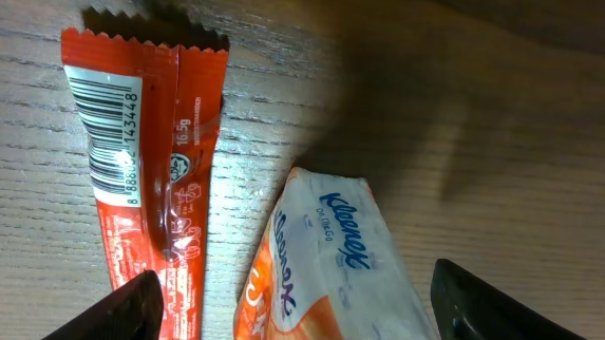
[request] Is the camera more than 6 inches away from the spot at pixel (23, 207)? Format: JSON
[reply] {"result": false}
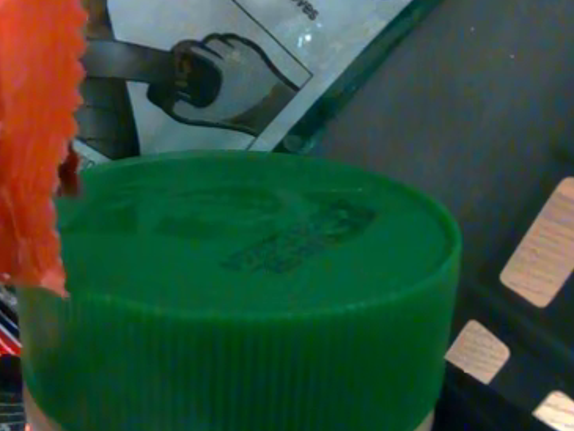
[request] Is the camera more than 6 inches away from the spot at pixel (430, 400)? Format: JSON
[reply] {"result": false}
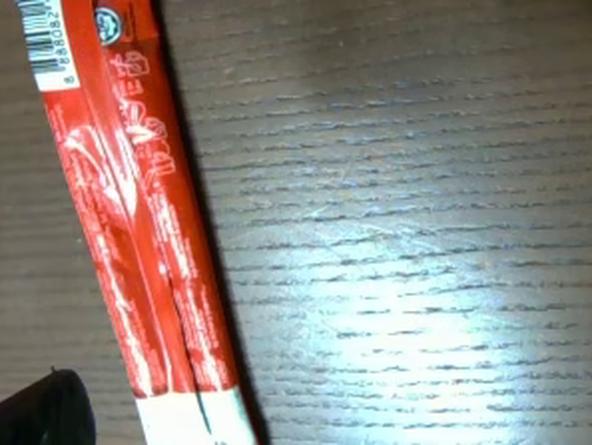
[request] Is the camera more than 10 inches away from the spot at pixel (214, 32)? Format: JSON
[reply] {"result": false}
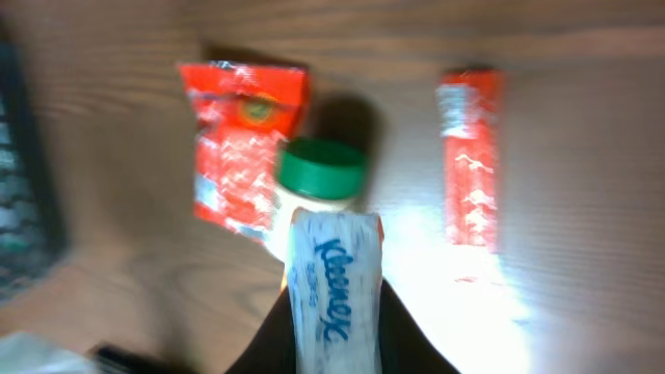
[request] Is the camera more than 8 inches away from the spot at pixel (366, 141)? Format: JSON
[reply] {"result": true}
